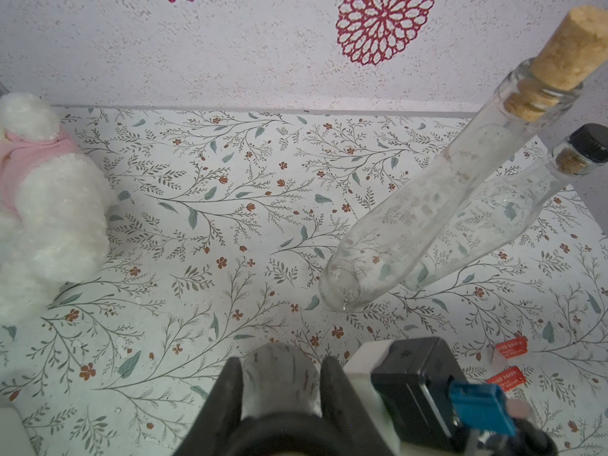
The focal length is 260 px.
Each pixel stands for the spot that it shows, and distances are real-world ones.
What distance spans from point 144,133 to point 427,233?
51.3cm

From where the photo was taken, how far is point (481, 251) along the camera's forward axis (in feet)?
0.986

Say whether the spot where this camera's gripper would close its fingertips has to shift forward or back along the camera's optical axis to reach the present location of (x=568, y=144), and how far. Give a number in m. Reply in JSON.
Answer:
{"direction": "forward", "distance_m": 0.114}

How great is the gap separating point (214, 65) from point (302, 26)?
18.2 cm

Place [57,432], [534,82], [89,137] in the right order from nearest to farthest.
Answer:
[534,82] < [57,432] < [89,137]

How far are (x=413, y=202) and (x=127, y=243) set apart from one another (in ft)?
1.307

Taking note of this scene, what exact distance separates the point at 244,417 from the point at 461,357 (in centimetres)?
41.0

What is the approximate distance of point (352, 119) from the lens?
1.857ft

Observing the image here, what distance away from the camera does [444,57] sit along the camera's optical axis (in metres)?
0.557

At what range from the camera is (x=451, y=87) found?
619mm

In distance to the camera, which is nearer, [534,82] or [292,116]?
[534,82]

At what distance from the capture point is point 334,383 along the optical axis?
79 mm

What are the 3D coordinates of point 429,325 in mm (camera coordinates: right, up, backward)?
(184, -135, -394)

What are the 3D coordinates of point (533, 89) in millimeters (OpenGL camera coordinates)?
(100, 57, -119)

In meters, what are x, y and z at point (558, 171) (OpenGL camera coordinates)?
(0.202, 0.042, -0.219)

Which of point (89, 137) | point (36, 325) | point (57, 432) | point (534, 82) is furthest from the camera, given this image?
point (89, 137)

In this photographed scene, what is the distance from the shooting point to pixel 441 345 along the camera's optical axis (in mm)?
124

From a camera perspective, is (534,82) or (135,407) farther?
(135,407)

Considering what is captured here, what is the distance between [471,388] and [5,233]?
0.549 metres

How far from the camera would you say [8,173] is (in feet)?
0.973

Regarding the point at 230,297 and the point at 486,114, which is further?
the point at 230,297

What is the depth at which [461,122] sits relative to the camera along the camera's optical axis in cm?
61.3

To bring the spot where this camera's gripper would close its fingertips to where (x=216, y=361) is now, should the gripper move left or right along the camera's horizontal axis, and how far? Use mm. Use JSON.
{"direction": "left", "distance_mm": 109}

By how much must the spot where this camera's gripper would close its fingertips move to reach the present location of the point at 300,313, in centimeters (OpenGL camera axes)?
(-0.1, -6.7, -27.6)

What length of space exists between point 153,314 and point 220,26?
18.07 inches

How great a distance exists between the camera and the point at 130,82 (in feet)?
1.586

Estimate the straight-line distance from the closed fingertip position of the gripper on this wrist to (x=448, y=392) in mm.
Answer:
71
